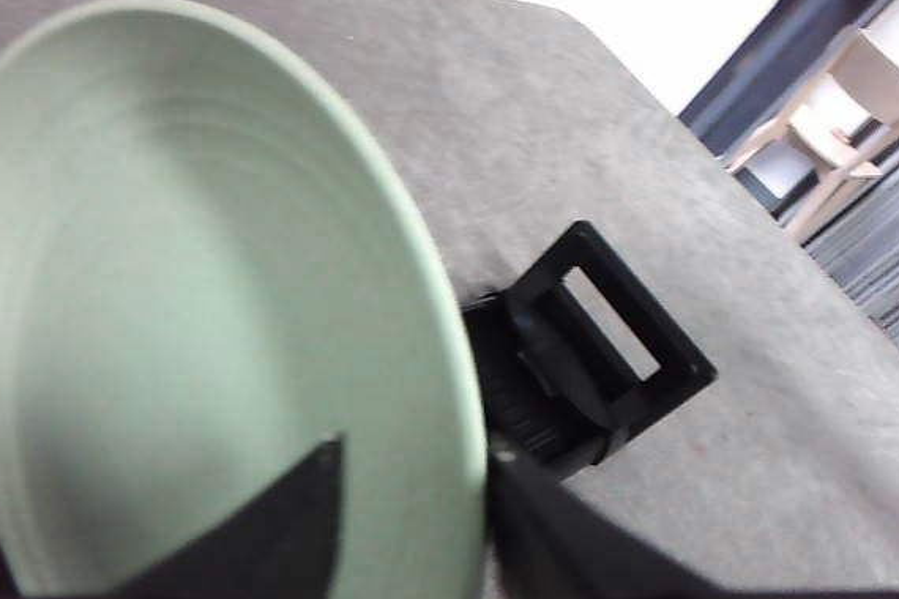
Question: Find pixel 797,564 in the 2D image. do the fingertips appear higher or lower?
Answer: higher

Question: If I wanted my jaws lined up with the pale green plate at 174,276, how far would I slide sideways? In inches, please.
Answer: 3in to the left

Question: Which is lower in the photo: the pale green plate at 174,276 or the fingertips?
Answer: the fingertips

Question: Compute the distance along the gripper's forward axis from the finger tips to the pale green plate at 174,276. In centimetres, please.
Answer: 7cm

